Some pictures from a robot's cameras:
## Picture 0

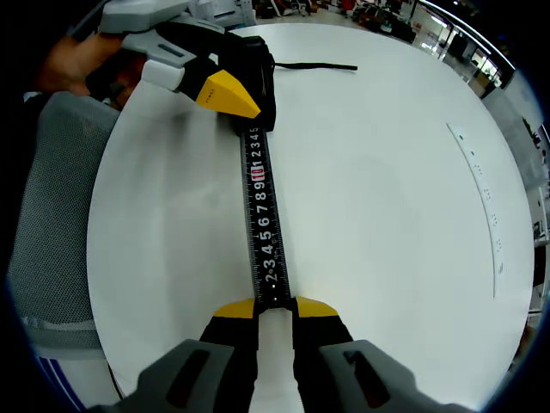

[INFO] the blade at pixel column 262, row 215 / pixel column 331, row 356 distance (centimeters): 9.6
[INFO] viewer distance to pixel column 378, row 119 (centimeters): 16.4
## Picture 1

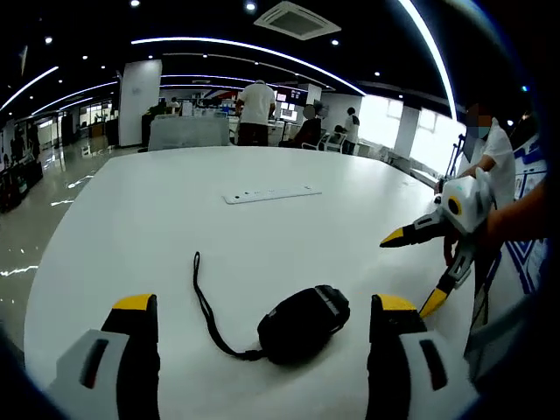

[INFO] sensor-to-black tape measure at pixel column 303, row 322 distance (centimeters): 12.1
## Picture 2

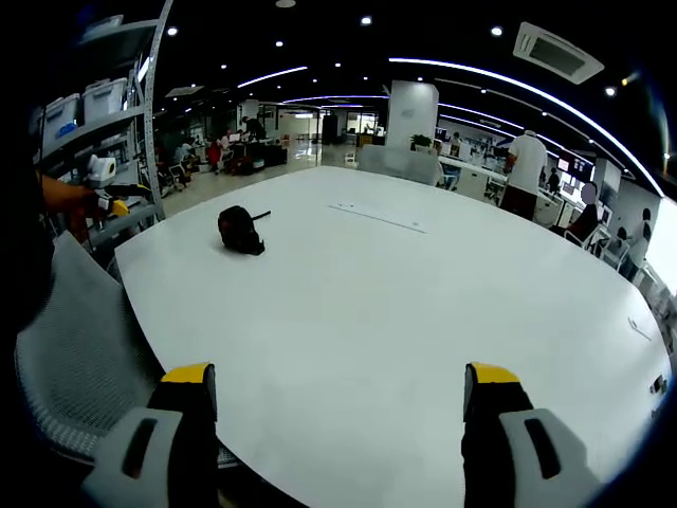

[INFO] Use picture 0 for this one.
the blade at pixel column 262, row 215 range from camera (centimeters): 12.5
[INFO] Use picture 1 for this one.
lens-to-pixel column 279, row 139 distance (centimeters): 366.4
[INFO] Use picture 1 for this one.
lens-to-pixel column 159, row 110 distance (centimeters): 259.0
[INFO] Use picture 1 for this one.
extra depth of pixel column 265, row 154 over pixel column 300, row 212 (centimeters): 44.8
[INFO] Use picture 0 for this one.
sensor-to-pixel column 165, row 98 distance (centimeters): 20.5
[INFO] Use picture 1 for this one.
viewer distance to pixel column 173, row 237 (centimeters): 26.7
